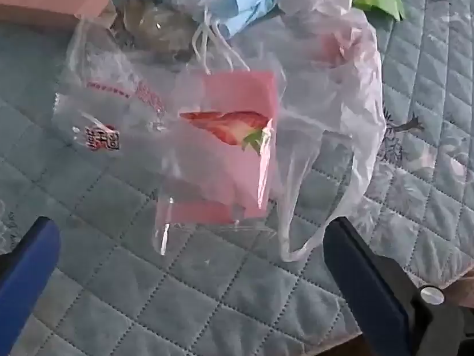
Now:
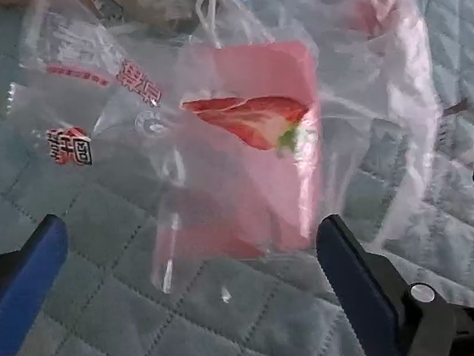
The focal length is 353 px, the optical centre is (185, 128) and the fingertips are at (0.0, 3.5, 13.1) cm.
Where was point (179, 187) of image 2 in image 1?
[174, 177]
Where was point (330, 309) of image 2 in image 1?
[288, 277]
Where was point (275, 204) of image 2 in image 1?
[242, 187]
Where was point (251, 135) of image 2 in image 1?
[225, 136]
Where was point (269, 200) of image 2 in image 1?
[237, 184]
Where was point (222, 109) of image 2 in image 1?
[207, 119]
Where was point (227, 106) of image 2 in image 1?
[211, 117]
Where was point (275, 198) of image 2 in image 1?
[242, 183]
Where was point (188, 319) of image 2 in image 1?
[177, 279]
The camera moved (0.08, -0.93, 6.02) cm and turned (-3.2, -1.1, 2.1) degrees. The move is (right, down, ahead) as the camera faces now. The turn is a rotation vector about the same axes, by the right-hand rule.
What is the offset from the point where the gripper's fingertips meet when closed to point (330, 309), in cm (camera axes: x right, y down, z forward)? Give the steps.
Match in image 1: (288, 277)
Lens distortion: too large to triangulate
Depth: about 15.1 cm
Right of the camera: about 7.3 cm
Down from the camera: about 9.2 cm
Offset = (right, down, depth) - fingertips = (7.3, 9.2, 15.1) - (0.0, 3.5, 13.1) = (7.3, 5.7, 2.0) cm
Between the fingers? no
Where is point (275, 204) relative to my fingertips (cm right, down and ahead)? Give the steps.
Match in image 1: (242, 187)
Lens distortion: small
Corrected for the turn = (242, 187) rotated by (3.2, 1.1, -2.1) degrees = (250, 165)
Parallax in y = 165 - 204 = -39 px
Pixels from centre = 165 - 128 = 37 px
Depth = (focal length * move down - pixels from centre * move ahead) / parallax = (353 * (-0.93) - 37 * 6.02) / (-39) = (-328.29 - 222.74) / (-39) = -551.03 / (-39) = 14.1 cm
Right of the camera = (x - centre x) * depth / focal length = (275 - 185) * 14.1 / 353 = 3.6 cm
Down from the camera = (y - centre y) * depth / focal length = (204 - 128) * 14.1 / 353 = 3.0 cm
Offset = (right, down, depth) - fingertips = (3.6, 3.0, 14.1) - (0.0, 3.5, 13.1) = (3.6, -0.5, 1.0) cm
Between the fingers? maybe
